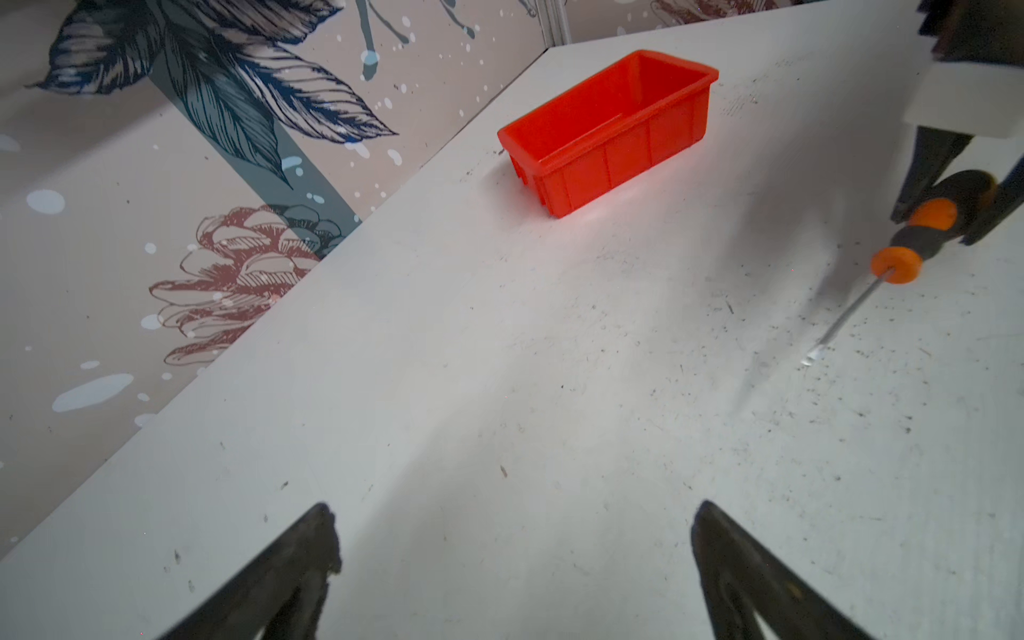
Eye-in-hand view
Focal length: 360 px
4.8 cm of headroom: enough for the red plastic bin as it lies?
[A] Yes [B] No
[B] No

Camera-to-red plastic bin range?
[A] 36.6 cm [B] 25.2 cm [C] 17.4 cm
[A] 36.6 cm

